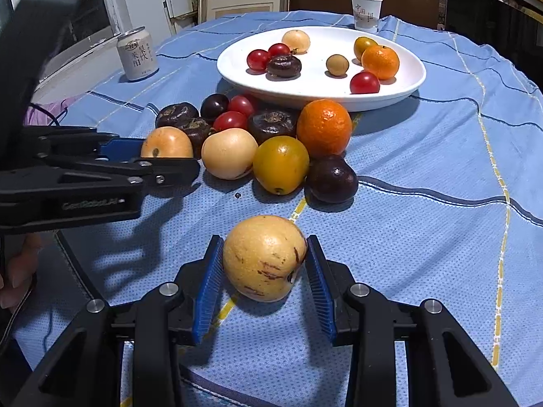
<question>If a spotlight sweeping sideways lit the speckled yellow fruit at (264, 249) first and then the dark purple round fruit at (182, 112), which way was it moving, right or left?</question>
<answer>Left</answer>
<question>Which side of the dark purple round fruit at (182, 112) would I tap, right or left as seen in the image, to move it closer to the speckled yellow fruit at (264, 249)?</question>
<answer>Left</answer>
<question>If someone denied that the speckled yellow fruit at (264, 249) is nearer the camera than the dark purple round fruit at (182, 112), would they be right or wrong?</question>
<answer>Wrong</answer>
<question>Using top-left origin pixel coordinates, which of the dark purple round fruit at (182, 112) or the speckled yellow fruit at (264, 249) has the maximum vertical coordinate?</question>
<answer>The speckled yellow fruit</answer>
